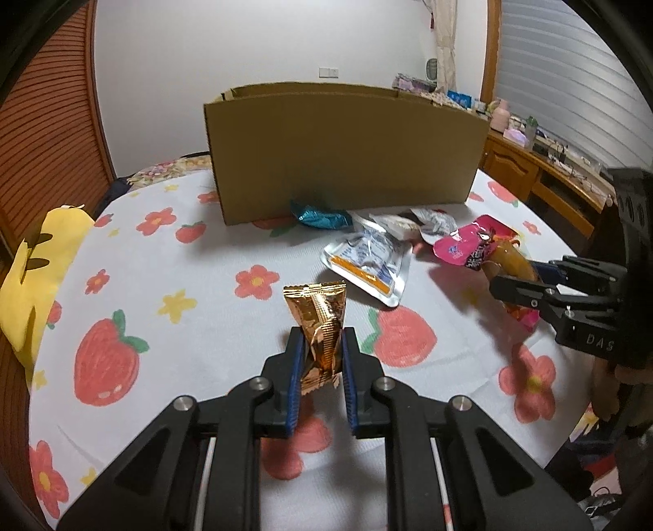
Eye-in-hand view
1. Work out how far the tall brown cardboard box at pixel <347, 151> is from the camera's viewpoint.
The camera is 20.7 cm from the tall brown cardboard box at pixel <347, 151>.
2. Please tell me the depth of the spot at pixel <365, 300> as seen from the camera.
Roughly 17.5 cm from the viewpoint.
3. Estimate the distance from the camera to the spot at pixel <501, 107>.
Its depth is about 106.8 cm.
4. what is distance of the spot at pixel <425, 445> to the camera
It's about 4.7 cm away.
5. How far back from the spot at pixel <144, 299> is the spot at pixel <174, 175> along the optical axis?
by 76.8 cm
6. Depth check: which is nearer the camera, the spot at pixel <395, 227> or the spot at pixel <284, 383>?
The spot at pixel <284, 383> is nearer the lens.
